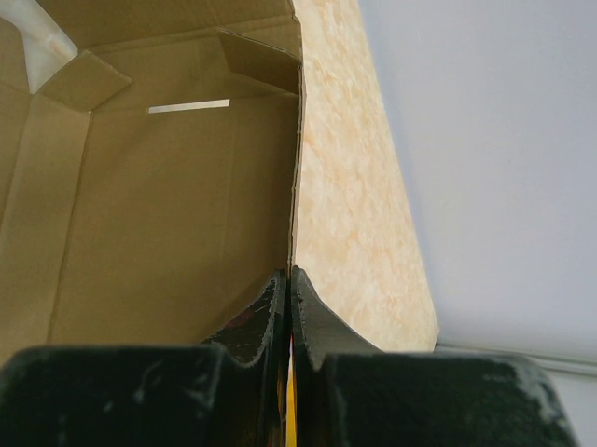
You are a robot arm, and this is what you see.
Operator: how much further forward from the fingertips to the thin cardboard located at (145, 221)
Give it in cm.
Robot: 3.7 centimeters
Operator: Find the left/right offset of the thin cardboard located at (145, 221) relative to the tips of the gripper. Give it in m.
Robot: left 0.071 meters
